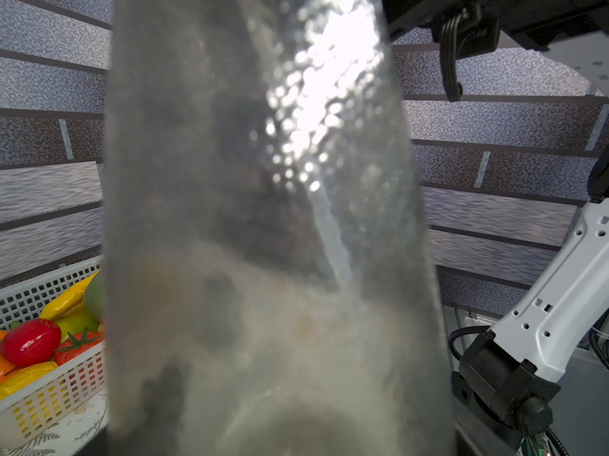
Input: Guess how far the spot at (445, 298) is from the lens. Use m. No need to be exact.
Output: About 0.66 m
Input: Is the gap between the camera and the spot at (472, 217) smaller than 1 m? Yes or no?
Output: Yes
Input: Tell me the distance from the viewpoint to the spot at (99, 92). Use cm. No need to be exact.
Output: About 53 cm
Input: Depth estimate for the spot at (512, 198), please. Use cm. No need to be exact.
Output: About 56 cm
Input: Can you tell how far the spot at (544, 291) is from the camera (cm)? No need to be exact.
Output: About 31 cm
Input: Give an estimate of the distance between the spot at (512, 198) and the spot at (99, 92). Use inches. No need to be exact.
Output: About 35 in
